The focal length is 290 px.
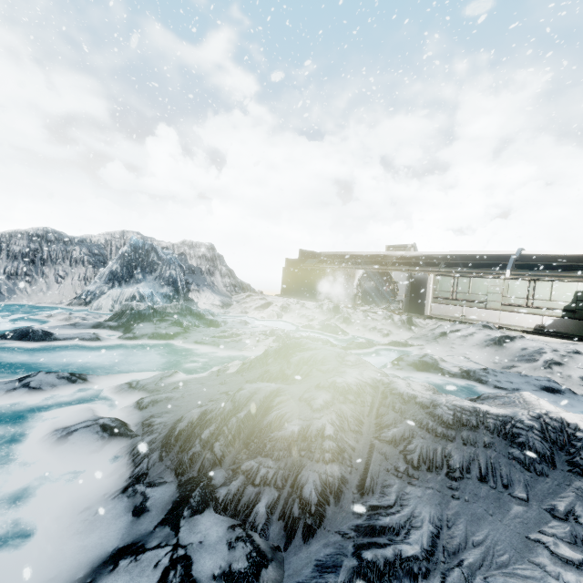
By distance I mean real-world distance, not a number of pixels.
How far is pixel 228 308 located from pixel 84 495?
62.3 ft

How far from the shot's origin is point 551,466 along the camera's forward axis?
2967 mm

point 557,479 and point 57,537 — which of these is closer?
point 557,479

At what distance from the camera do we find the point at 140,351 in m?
10.7

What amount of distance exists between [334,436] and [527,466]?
1997 mm

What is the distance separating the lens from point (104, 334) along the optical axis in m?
11.8

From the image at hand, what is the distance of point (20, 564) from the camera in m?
2.98

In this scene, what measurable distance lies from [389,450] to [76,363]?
31.2ft

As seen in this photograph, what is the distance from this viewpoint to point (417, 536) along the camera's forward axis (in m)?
2.55

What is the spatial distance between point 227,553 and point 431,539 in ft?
5.92

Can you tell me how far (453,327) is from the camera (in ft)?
50.5

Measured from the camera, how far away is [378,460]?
3.42m

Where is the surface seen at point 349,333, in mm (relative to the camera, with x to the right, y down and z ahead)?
(3215, 2355, 16203)

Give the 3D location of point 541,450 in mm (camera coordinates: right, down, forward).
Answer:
(2651, 1685, 3090)

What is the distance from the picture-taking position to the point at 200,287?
24859mm

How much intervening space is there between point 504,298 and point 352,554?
1744 centimetres

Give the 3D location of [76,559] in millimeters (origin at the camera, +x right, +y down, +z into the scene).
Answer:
(-2155, 2684, 2916)

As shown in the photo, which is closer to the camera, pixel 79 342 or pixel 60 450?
pixel 60 450

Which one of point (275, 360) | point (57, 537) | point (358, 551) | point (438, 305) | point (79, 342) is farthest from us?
point (438, 305)

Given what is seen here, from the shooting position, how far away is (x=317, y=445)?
350cm

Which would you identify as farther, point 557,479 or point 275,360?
point 275,360

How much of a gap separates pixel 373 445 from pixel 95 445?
170 inches

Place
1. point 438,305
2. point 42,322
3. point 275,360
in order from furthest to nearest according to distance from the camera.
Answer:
point 438,305 → point 42,322 → point 275,360
